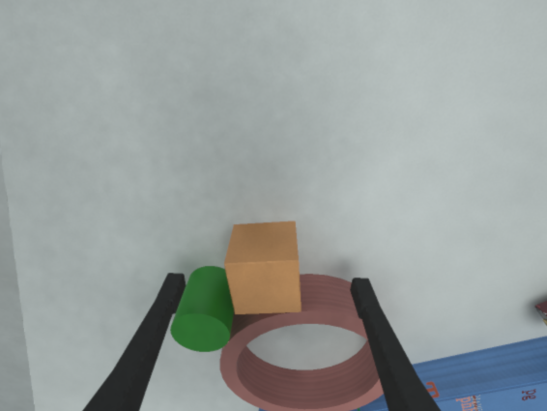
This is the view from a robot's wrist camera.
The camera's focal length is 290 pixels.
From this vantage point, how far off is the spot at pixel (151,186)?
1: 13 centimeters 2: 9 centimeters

1

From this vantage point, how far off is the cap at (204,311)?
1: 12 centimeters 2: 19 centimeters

1

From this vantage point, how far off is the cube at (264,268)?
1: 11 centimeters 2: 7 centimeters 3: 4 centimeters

1

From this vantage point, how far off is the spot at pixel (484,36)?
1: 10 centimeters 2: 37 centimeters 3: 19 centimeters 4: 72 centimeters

1

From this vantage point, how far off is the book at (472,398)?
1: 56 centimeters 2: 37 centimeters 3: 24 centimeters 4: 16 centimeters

4

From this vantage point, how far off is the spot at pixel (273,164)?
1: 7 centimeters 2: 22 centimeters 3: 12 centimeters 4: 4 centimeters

3

